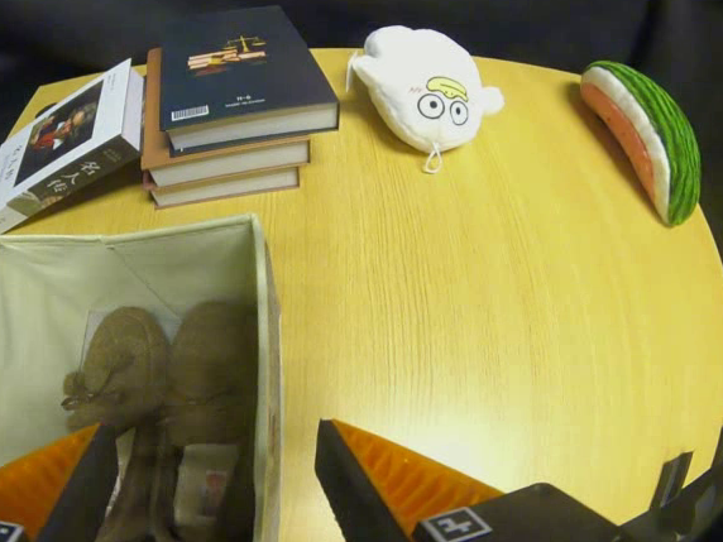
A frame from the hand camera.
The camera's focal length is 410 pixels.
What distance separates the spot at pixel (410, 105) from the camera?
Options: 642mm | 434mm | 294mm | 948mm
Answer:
434mm
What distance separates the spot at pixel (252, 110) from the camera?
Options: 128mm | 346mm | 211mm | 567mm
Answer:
346mm
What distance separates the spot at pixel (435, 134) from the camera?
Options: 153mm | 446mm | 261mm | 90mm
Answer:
446mm
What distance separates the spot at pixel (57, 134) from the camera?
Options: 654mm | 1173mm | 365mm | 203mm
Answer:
365mm
